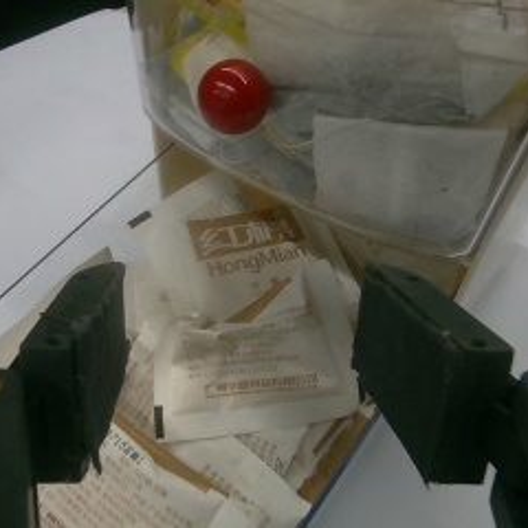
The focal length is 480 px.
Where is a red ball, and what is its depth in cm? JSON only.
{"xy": [234, 84], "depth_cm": 10.9}
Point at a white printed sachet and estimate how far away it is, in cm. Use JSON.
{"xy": [254, 377], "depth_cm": 15.8}
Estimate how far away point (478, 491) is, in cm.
17.8
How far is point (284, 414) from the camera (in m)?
0.151
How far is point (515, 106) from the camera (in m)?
0.090
